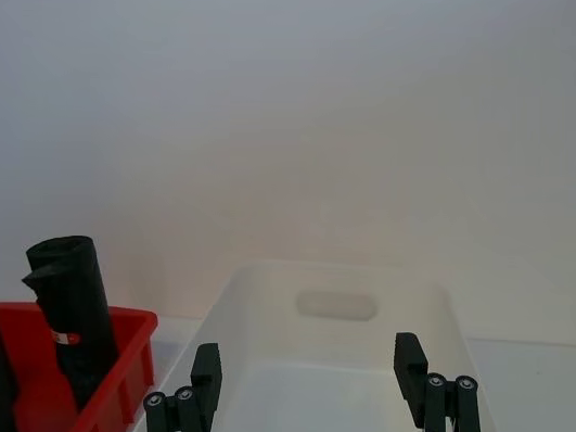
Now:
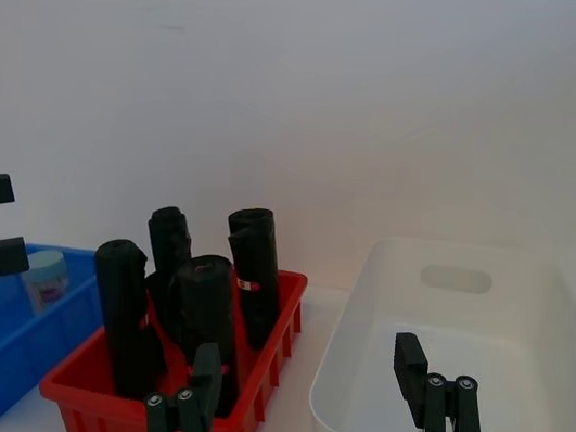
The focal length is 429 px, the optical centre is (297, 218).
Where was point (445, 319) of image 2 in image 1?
[326, 353]
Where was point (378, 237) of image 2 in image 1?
[250, 258]
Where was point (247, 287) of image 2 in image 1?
[64, 340]
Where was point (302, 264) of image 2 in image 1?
[165, 293]
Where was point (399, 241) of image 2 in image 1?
[268, 265]
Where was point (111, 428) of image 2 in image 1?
out of view
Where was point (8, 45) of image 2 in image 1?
out of view
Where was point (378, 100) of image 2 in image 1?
[236, 96]
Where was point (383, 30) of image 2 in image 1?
[236, 11]
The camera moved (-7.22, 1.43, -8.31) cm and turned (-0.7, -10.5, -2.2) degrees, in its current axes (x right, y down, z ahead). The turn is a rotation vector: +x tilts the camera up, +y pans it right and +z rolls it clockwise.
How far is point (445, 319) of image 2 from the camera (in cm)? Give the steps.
Same point in image 1: (326, 353)
Lens distortion: small
With the camera's turn undone = (326, 353) rotated by (0.7, 10.5, 2.2) degrees = (401, 354)
Disparity in x = 401 - 445 = -44 px
Pixels from centre = 401 - 297 = 104 px
Depth = (focal length * move right - pixels from centre * move ahead) / disparity = (429 * (-7.22) - 104 * (-8.31)) / (-44) = (-3097.38 - (-864.24)) / (-44) = -2233.14 / (-44) = 50.8 cm
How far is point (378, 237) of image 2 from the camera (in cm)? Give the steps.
Same point in image 1: (250, 258)
Lens distortion: small
With the camera's turn undone = (250, 258) rotated by (0.7, 10.5, 2.2) degrees = (327, 252)
Disparity in x = 327 - 378 = -51 px
Pixels from centre = 327 - 297 = 30 px
Depth = (focal length * move right - pixels from centre * move ahead) / disparity = (429 * (-7.22) - 30 * (-8.31)) / (-51) = (-3097.38 - (-249.3)) / (-51) = -2848.08 / (-51) = 55.8 cm
